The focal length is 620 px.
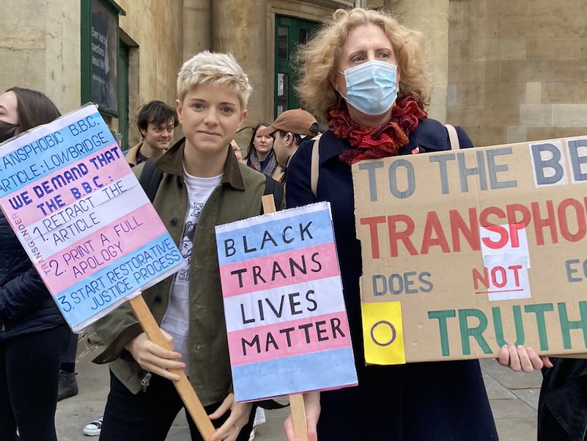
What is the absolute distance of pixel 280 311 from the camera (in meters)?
1.90

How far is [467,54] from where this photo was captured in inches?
614

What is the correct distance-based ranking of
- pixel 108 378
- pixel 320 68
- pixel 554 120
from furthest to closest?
pixel 554 120, pixel 108 378, pixel 320 68

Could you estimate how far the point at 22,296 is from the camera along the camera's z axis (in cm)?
276

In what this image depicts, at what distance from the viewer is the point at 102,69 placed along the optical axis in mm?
7478

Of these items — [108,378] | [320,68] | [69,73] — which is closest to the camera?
[320,68]

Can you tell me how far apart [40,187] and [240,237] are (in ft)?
2.13

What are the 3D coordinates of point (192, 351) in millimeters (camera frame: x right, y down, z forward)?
(-343, 443, 2113)

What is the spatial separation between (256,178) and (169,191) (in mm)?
316

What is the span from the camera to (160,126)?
508 cm

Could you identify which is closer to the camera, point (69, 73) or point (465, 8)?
point (69, 73)

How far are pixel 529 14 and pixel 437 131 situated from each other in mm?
14681

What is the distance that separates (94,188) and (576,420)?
230 centimetres

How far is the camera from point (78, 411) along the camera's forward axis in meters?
4.65

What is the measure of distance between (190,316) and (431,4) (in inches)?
377

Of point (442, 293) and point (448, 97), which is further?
point (448, 97)

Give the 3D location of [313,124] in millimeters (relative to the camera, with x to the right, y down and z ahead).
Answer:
(163, -792, 5137)

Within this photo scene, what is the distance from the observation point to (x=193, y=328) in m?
2.11

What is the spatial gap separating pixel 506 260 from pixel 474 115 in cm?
1458

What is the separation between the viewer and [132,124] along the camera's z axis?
9681 mm

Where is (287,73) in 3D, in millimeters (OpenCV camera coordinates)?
(-135, -3389, 14399)

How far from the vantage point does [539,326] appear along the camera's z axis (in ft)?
6.28

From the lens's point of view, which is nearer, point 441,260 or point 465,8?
point 441,260
